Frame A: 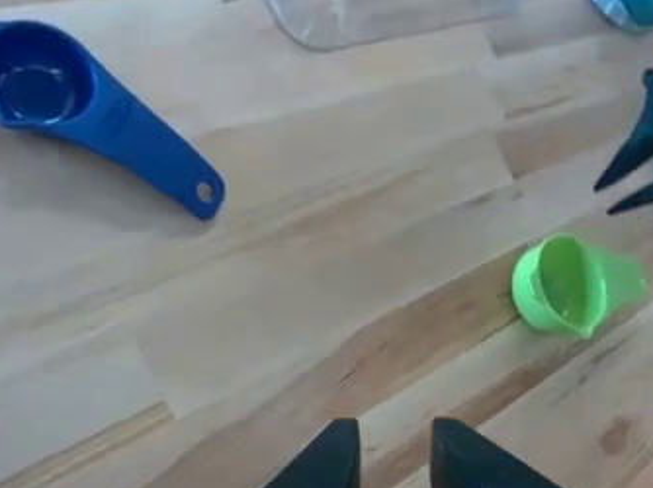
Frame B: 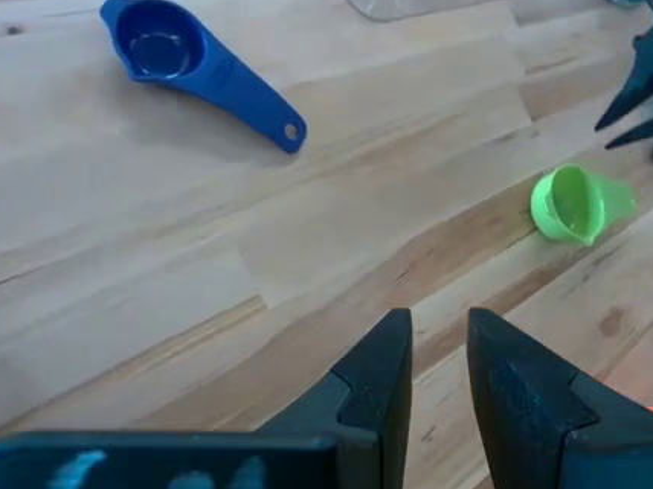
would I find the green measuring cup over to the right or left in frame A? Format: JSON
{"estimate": "right"}

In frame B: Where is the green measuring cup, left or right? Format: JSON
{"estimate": "right"}

